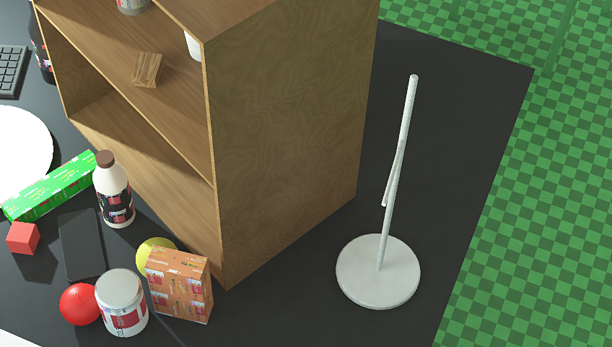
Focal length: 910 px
farther object (the box @ (x=51, y=189) | the block @ (x=147, y=69)): The box
the spot at pixel (x=318, y=181) camera depth: 5ft
nearer of the phone @ (x=81, y=245) and the spot at pixel (x=280, y=16): The spot at pixel (x=280, y=16)
sensor-to-can @ (x=122, y=302) distance: 5ft
